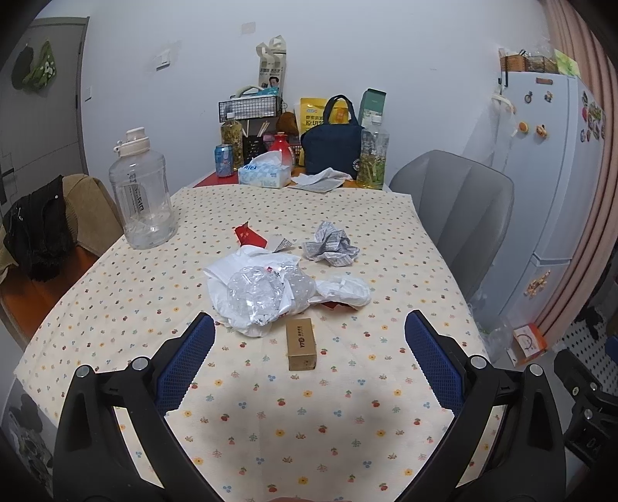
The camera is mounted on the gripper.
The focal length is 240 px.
In the actual world, pixel <398, 81> is how far from the table at <116, 301> (millimeters)? Leave out the unit. 1236
Need to know if the table at <116, 301> is further from the camera than the small brown box at <301, 343>. Write 1 for yes and 0 for no. 1
Does pixel <448, 323> or pixel <234, 95> sit farther from the camera? pixel <234, 95>
